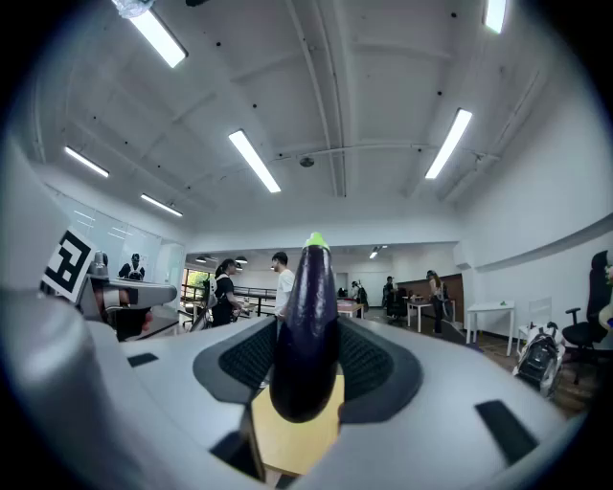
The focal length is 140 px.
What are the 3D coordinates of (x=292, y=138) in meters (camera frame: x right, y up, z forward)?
(-0.284, 1.947, 2.256)

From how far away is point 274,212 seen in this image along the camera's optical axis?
3881 millimetres

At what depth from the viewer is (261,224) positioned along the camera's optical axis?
152.76 inches

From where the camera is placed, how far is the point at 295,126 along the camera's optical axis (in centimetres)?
203.5

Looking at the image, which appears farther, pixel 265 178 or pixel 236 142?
pixel 265 178

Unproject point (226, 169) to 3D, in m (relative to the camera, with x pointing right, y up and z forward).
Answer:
(-1.972, 1.827, 2.975)

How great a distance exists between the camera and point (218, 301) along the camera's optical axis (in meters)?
1.89

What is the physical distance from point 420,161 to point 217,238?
5685 millimetres

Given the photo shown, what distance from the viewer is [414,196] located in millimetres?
3106

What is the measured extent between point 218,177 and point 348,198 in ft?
11.17

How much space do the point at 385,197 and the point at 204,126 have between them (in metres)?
4.26

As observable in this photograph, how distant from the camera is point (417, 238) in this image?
110.78 inches

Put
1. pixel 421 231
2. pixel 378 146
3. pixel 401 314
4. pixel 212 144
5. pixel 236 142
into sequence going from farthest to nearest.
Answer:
1. pixel 401 314
2. pixel 421 231
3. pixel 212 144
4. pixel 378 146
5. pixel 236 142

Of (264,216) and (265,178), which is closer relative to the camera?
(265,178)

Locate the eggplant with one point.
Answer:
(307, 322)

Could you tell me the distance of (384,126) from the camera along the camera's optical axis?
1767mm

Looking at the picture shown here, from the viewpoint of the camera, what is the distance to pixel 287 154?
2607 millimetres

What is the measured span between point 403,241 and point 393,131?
221.9cm
